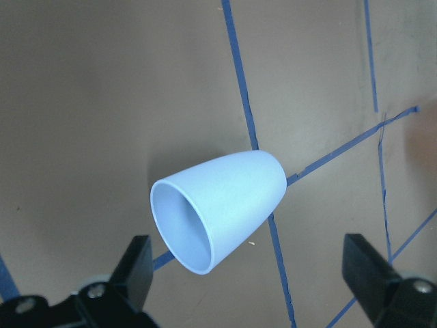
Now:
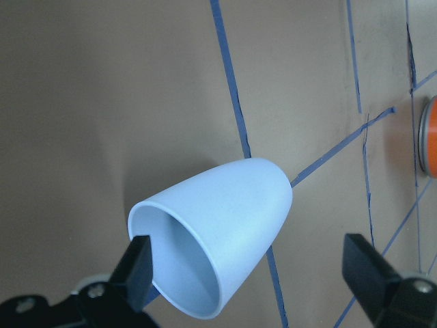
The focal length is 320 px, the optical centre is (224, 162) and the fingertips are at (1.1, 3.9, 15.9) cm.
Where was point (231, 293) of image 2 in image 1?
[224, 254]
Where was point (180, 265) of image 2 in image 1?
[188, 231]
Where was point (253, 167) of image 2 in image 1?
[252, 158]
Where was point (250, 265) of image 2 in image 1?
[241, 235]
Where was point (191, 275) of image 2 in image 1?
[196, 240]
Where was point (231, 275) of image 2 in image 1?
[222, 240]
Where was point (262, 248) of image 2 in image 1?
[252, 223]
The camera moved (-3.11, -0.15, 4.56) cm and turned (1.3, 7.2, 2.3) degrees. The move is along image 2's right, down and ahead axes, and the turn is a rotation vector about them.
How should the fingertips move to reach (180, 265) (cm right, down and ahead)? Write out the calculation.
Match in image 1: (188, 231)
Lens distortion: small
Corrected for the turn = (188, 231) rotated by (-1.3, -7.2, -2.3) degrees = (149, 243)
Parallax in x = 149 - 180 = -31 px
Pixels from centre = 149 - 224 = -75 px
Depth = (focal length * move right - pixels from centre * move ahead) / parallax = (320 * (-3.11) - (-75) * 4.56) / (-31) = (-995.2 - (-342)) / (-31) = -653.2 / (-31) = 21.1 cm
Right of the camera = (x - centre x) * depth / focal length = (180 - 224) * 21.1 / 320 = -2.9 cm
Down from the camera = (y - centre y) * depth / focal length = (265 - 162) * 21.1 / 320 = 6.8 cm
Offset = (right, down, depth) - fingertips = (-2.9, 6.8, 21.1) - (1.1, 3.9, 15.9) = (-4.0, 2.9, 5.2) cm
Between the fingers? no
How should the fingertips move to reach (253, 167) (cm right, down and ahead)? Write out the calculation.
Match in image 1: (252, 158)
Lens distortion: small
Corrected for the turn = (252, 158) rotated by (-1.3, -7.2, -2.3) degrees = (212, 165)
Parallax in x = 212 - 253 = -41 px
Pixels from centre = 212 - 224 = -12 px
Depth = (focal length * move right - pixels from centre * move ahead) / parallax = (320 * (-3.11) - (-12) * 4.56) / (-41) = (-995.2 - (-54.72)) / (-41) = -940.48 / (-41) = 22.9 cm
Right of the camera = (x - centre x) * depth / focal length = (253 - 224) * 22.9 / 320 = 2.1 cm
Down from the camera = (y - centre y) * depth / focal length = (167 - 162) * 22.9 / 320 = 0.4 cm
Offset = (right, down, depth) - fingertips = (2.1, 0.4, 22.9) - (1.1, 3.9, 15.9) = (1.0, -3.5, 7.0) cm
Between the fingers? no
